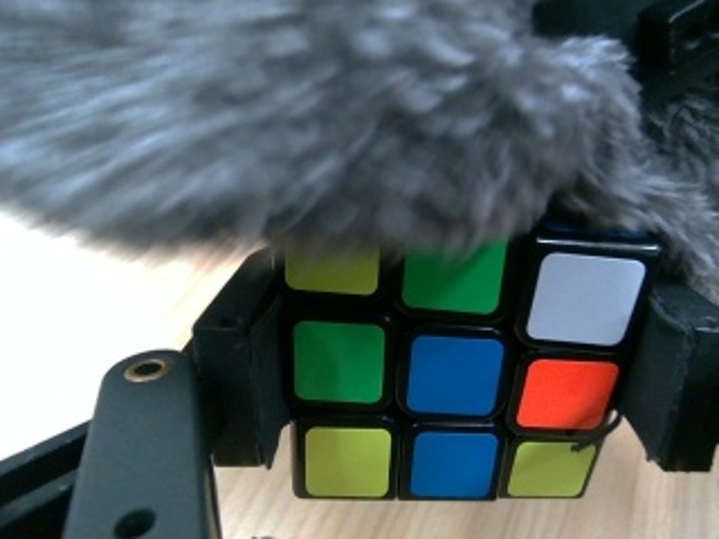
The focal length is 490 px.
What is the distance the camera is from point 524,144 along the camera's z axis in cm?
7.4

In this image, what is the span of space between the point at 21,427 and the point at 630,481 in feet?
0.773

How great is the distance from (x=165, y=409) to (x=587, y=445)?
0.229 ft

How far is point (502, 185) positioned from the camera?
0.076m

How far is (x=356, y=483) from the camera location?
0.091m

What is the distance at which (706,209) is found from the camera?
8.9 centimetres

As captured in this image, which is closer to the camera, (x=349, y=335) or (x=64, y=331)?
(x=349, y=335)

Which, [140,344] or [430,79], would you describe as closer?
[430,79]

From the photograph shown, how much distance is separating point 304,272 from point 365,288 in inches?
0.40

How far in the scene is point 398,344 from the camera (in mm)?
81

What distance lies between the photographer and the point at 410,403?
84mm

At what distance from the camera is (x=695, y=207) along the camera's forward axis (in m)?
0.088

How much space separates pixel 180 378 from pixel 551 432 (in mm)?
62

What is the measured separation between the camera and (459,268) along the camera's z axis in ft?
0.249

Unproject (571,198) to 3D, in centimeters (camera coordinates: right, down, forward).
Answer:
(3.2, -1.1, 7.1)

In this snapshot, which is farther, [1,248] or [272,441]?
[1,248]

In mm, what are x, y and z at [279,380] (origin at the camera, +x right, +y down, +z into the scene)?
(-13, 19, 83)
